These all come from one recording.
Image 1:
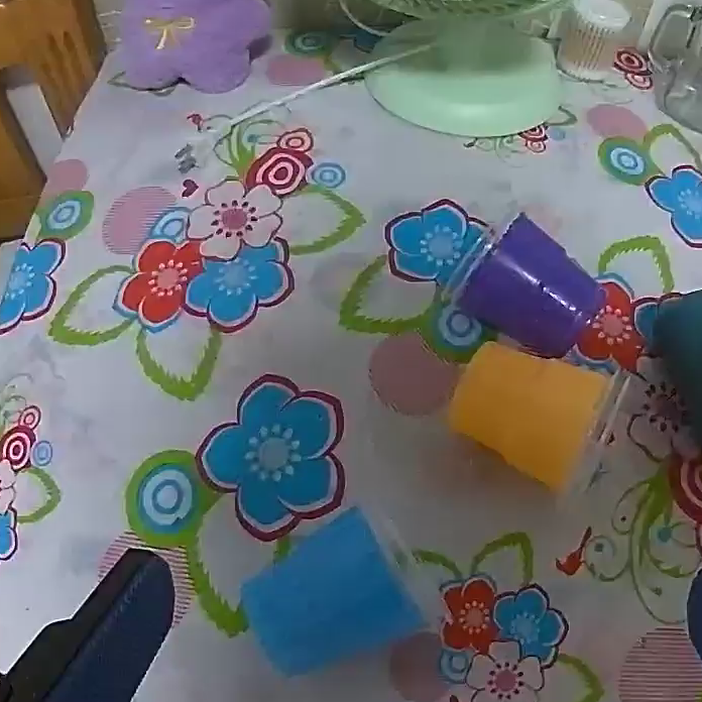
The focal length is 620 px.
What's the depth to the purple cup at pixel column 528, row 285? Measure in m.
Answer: 0.344
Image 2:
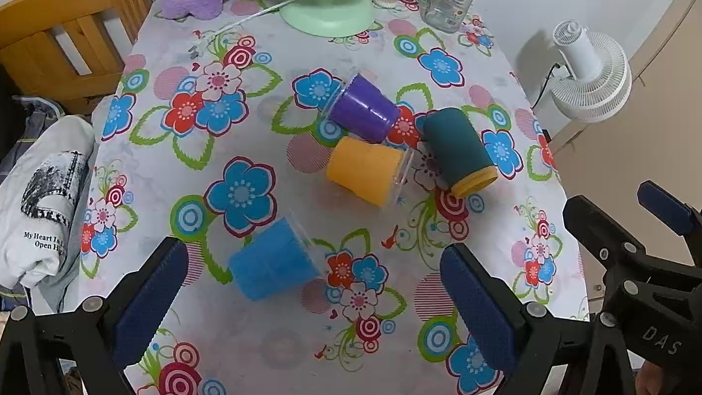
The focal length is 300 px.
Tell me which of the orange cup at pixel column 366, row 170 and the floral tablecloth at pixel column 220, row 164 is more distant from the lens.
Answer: floral tablecloth
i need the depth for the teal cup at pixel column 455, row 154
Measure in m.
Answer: 0.334
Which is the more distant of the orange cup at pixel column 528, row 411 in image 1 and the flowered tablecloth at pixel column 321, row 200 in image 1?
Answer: flowered tablecloth
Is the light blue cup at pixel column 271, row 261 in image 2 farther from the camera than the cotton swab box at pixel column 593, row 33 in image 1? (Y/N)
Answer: N
